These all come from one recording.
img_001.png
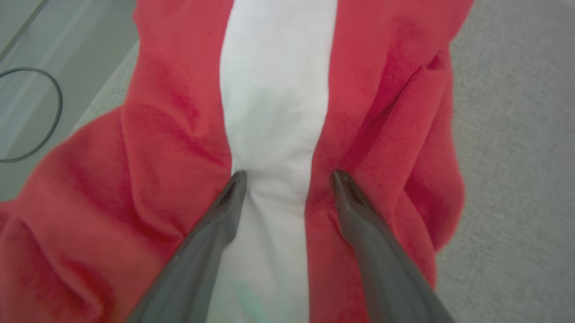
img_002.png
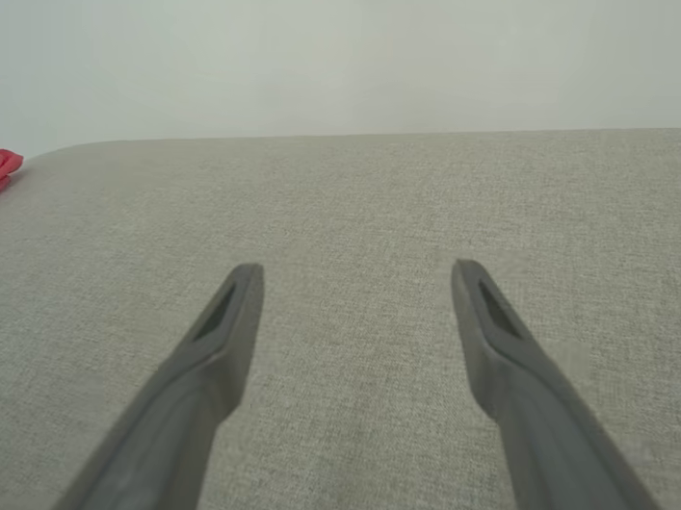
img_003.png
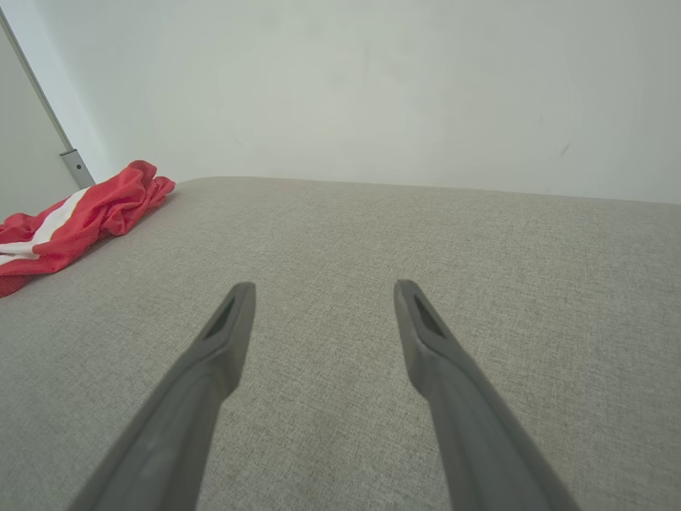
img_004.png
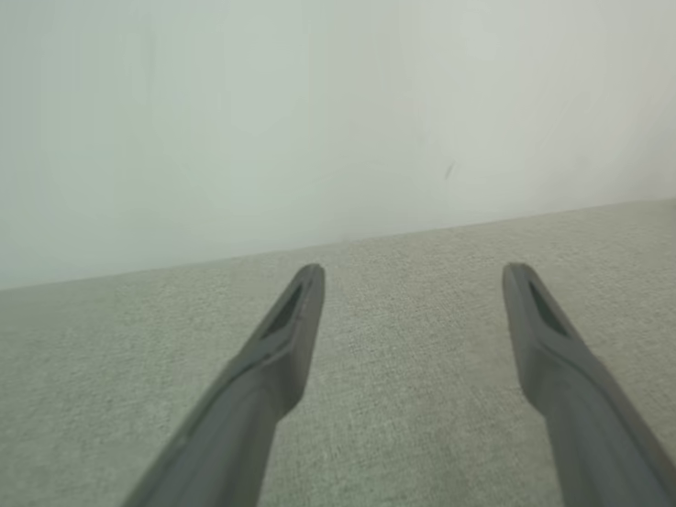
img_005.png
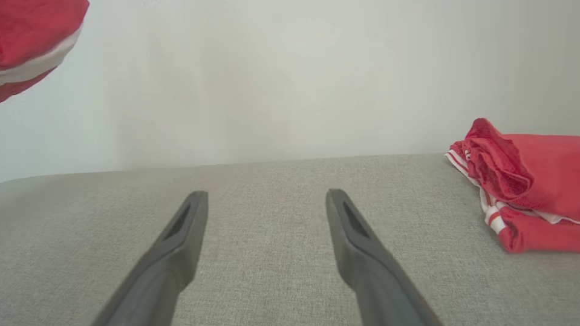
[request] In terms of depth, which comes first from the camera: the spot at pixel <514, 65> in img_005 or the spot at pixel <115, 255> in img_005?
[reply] The spot at pixel <115, 255> in img_005 is closest.
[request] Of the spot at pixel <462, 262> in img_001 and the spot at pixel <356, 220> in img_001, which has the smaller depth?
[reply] That's the spot at pixel <356, 220> in img_001.
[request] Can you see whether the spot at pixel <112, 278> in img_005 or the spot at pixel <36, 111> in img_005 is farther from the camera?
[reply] The spot at pixel <36, 111> in img_005 is the farther one.
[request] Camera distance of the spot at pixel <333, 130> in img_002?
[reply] 0.615 m.
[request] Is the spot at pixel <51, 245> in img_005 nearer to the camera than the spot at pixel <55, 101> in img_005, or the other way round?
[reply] Should be the spot at pixel <51, 245> in img_005.
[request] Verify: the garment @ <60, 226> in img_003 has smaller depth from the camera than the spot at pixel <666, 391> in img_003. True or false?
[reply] False
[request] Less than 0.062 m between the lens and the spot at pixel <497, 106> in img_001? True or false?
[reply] False
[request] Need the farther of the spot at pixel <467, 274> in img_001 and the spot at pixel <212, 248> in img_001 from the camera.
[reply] The spot at pixel <467, 274> in img_001 is further.
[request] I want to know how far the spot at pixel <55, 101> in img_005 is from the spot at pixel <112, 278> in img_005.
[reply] That's roughly 0.558 m.
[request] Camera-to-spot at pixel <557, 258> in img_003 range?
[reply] 0.232 m or so.
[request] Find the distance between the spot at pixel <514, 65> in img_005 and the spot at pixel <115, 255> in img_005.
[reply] roughly 0.588 m
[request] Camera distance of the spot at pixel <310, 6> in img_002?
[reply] About 0.542 m from the camera.
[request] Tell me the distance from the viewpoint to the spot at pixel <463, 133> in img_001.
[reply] Somewhere near 0.112 m.
